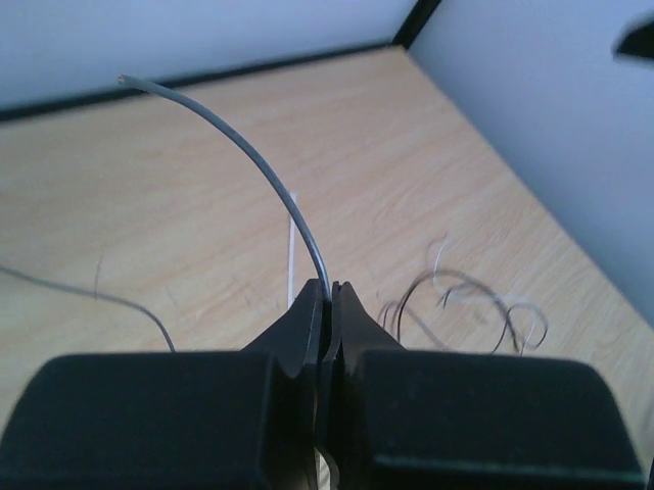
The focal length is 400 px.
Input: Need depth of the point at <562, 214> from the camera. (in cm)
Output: The point at <562, 214> sits about 73.7 cm away.
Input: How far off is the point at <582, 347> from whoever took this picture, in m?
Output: Roughly 0.548 m.
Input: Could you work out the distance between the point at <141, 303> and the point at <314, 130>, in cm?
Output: It comes to 31.1 cm.
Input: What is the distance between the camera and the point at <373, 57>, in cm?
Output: Roughly 67.7 cm.
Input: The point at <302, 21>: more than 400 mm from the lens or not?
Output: Yes
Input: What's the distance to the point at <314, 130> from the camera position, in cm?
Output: Its depth is about 52.6 cm.
